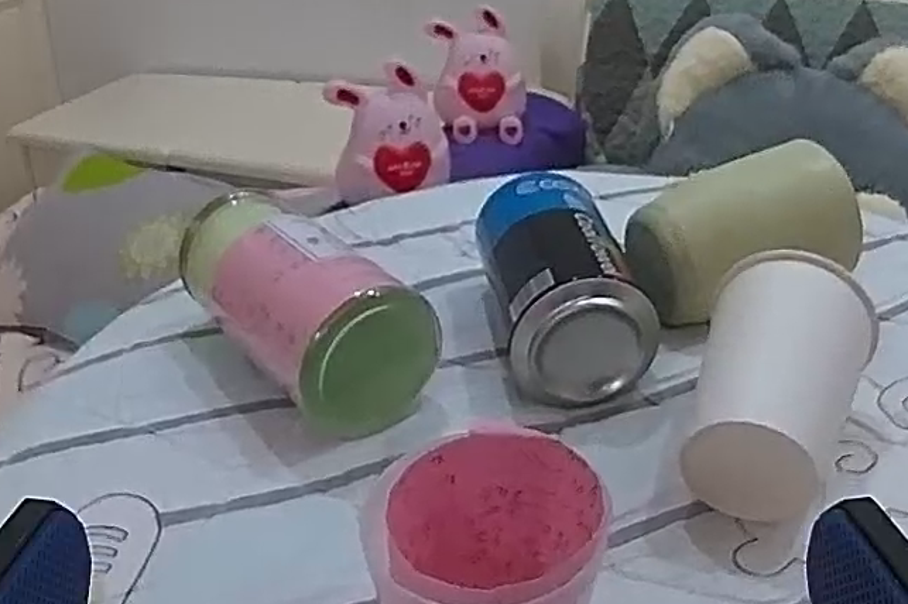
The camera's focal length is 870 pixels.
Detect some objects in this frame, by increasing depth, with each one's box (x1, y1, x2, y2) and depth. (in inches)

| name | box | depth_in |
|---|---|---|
| white paper cup | [679, 251, 878, 524] | 11.9 |
| blue black can | [476, 172, 659, 406] | 13.9 |
| pink bunny toy | [323, 59, 450, 202] | 33.6 |
| pink bunny toy | [426, 7, 527, 145] | 41.6 |

